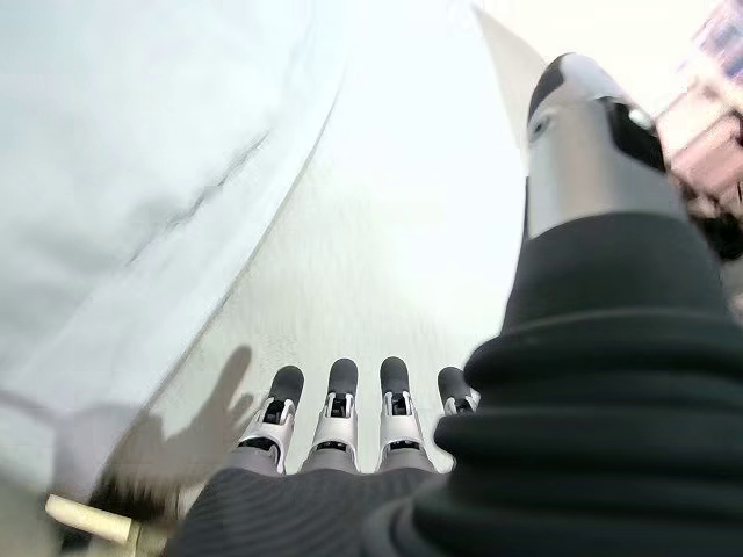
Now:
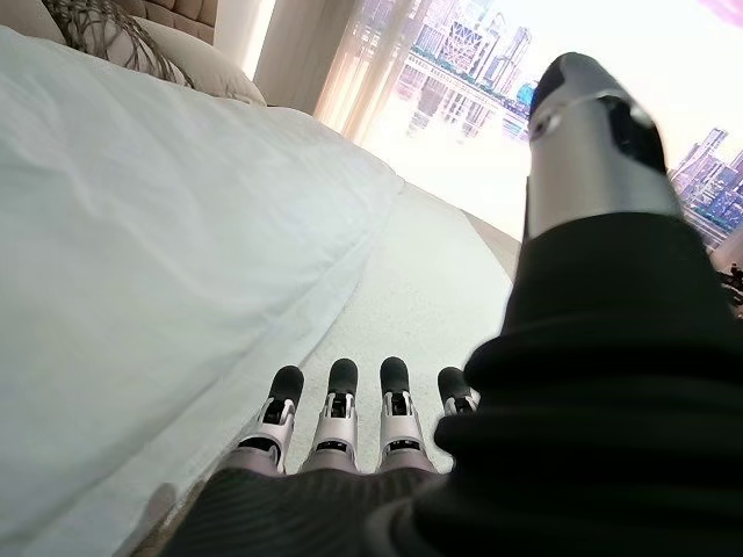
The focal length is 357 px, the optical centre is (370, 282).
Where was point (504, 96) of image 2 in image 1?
out of view
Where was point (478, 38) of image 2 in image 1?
out of view
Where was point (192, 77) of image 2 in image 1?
out of view
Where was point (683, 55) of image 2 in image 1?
out of view
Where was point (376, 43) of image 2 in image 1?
out of view
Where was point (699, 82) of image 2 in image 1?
out of view
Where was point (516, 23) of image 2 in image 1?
out of view
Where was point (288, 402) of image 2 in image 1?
on the gripper
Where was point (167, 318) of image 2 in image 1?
out of view
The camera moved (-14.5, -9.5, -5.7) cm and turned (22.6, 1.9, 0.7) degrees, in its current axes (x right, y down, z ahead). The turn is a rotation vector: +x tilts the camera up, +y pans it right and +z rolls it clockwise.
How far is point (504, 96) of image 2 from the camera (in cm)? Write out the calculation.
Same point in image 1: out of view, so can't triangulate
Estimated depth ≈ 242.6 cm
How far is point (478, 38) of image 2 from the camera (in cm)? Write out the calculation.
Same point in image 1: out of view, so can't triangulate
Estimated depth ≈ 232.0 cm
